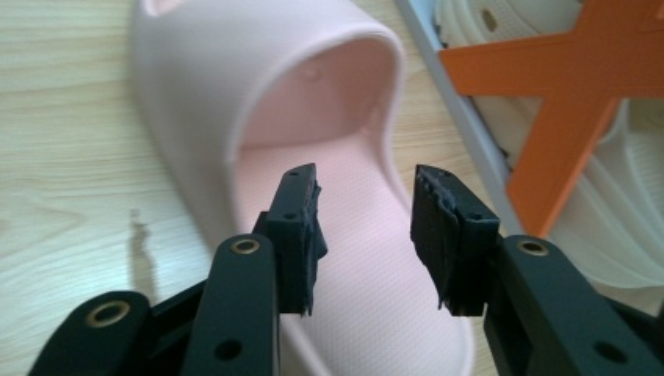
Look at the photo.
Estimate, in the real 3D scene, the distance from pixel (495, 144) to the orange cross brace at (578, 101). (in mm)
Approx. 62 mm.
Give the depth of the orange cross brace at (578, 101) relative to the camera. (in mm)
Approx. 163 mm.
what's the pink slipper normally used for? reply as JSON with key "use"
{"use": "wearing on the foot"}
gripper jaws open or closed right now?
open
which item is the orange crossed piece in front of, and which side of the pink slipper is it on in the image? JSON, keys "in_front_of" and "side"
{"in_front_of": "white items", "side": "right"}
